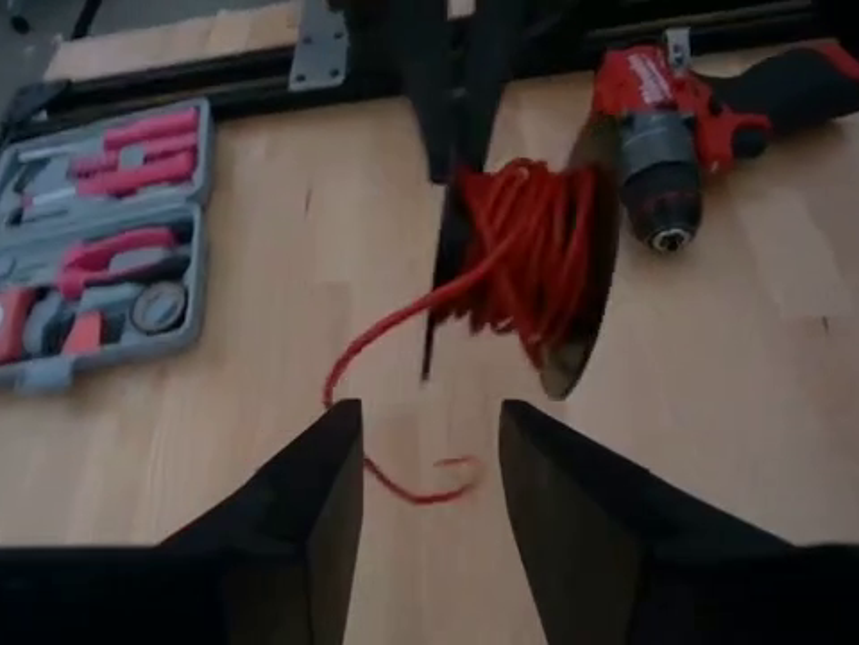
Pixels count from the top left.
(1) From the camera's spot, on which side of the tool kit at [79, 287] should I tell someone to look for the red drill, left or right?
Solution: right
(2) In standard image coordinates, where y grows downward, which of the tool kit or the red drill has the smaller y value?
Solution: the red drill
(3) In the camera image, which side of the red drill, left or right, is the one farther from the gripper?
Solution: right
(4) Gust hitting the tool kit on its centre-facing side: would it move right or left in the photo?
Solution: left
